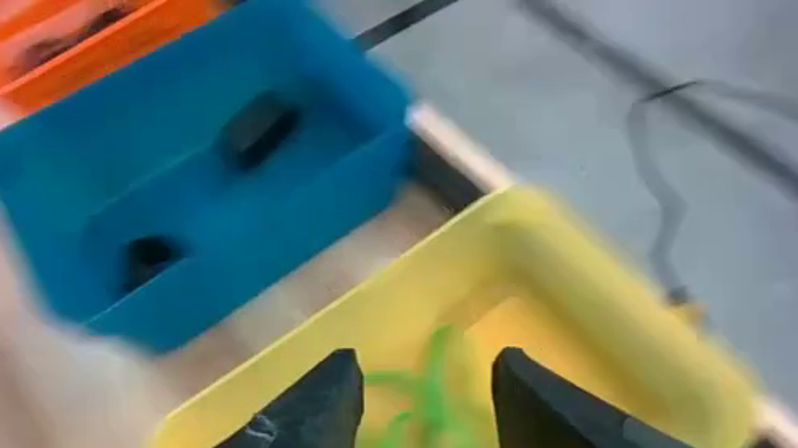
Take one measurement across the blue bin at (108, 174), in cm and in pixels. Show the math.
Physical size ≈ 18.4 cm
Edges: (30, 270), (390, 79)
Apparent size = √((390 - 30)² + (270 - 79)²) = 408 px
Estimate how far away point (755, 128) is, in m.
1.348
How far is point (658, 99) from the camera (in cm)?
141.3
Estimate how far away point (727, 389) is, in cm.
18.1
